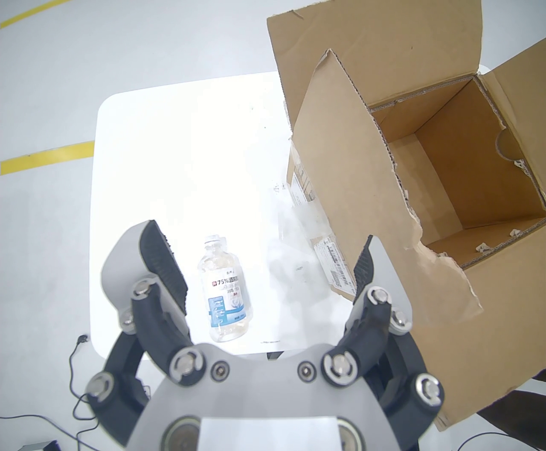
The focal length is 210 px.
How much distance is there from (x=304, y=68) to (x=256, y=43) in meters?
1.426

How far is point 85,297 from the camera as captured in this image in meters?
1.009

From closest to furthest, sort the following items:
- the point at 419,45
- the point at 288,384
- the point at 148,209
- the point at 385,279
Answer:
the point at 288,384, the point at 385,279, the point at 419,45, the point at 148,209

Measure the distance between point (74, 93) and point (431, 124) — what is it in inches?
74.51

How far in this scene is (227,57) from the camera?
122.9 centimetres

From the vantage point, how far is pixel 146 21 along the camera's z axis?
1294 millimetres

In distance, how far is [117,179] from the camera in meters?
0.440

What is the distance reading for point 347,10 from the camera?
0.694ft

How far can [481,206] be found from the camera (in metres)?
0.345

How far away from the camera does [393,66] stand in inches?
9.82

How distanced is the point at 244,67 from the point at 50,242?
152.2 cm

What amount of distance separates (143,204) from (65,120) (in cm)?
138.4

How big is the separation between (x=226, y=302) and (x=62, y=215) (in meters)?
1.336

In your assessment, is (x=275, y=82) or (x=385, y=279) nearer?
(x=385, y=279)

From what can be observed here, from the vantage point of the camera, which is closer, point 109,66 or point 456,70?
point 456,70

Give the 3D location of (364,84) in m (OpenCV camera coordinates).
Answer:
(0.127, -0.185, 0.252)

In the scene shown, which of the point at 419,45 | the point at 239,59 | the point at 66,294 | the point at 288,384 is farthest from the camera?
the point at 239,59

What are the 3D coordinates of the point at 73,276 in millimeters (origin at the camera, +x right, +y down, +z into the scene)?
(-1026, 250, 1028)

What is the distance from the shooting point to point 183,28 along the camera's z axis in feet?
4.187

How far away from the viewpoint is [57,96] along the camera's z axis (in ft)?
3.956

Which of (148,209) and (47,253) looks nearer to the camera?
(148,209)

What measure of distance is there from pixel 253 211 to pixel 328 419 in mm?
384

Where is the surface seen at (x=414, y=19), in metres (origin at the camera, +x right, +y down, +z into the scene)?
(0.186, -0.260, 0.224)
